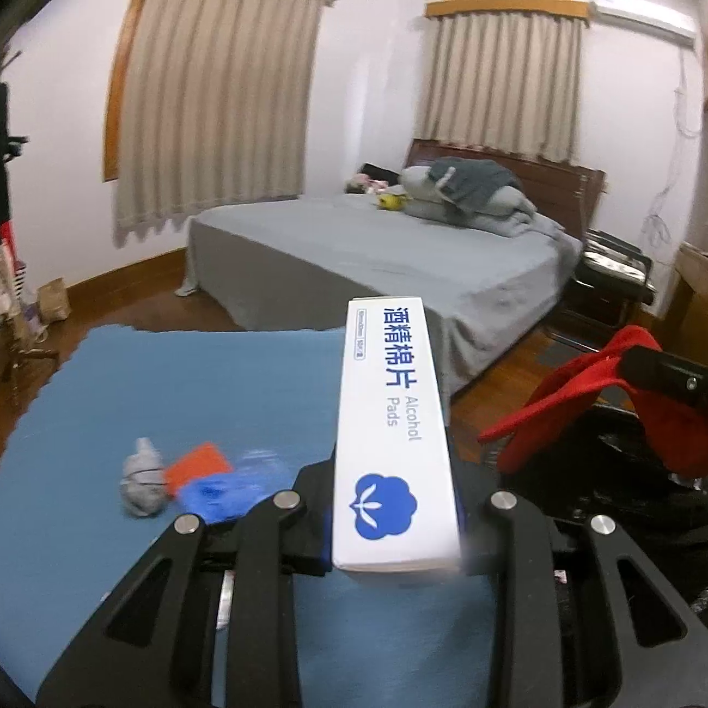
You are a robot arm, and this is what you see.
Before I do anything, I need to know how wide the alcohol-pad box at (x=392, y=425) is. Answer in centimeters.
2.9

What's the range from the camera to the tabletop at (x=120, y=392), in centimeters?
33.1

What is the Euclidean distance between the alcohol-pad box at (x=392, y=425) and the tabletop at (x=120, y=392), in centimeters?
44.0

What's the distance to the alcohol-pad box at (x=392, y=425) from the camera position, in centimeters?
8.7

